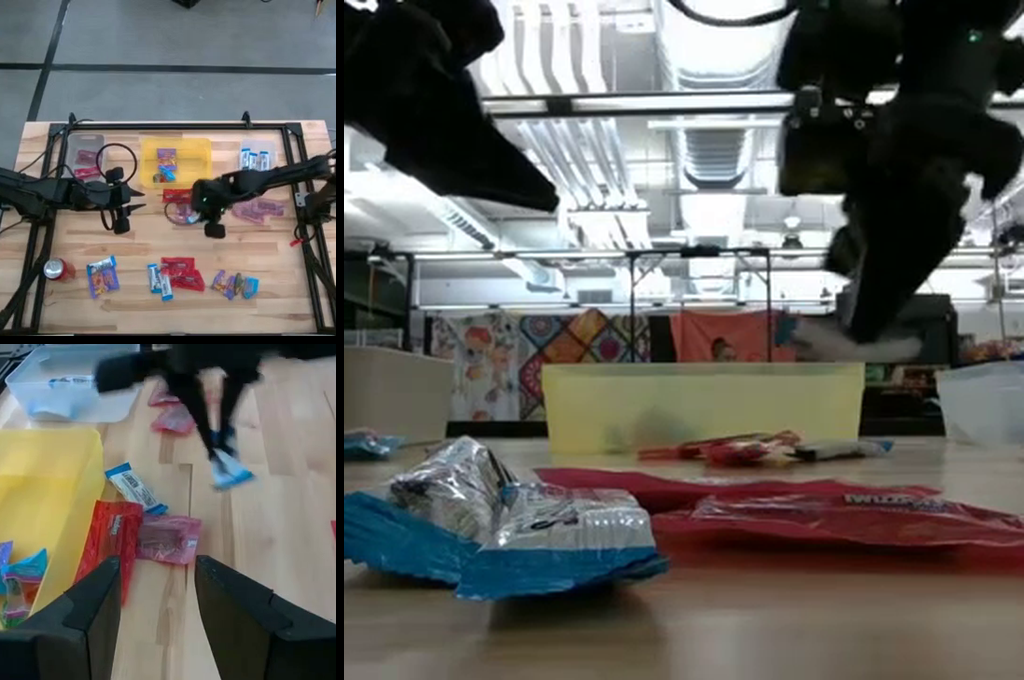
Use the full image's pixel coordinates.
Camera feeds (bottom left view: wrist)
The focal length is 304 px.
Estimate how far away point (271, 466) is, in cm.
35.1
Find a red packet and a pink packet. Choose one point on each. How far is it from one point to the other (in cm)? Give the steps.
Red packet: pixel (114, 535), depth ≈ 30.3 cm
Pink packet: pixel (168, 538), depth ≈ 29.8 cm
Gap across the image ≈ 5.4 cm
Depth gap = 30.3 − 29.8 = 0.5 cm
Total distance = √(gap across the image² + depth gap²) = √(5.4² + 0.5²) = 5.4 cm
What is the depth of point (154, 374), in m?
0.256
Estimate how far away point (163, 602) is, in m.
0.265
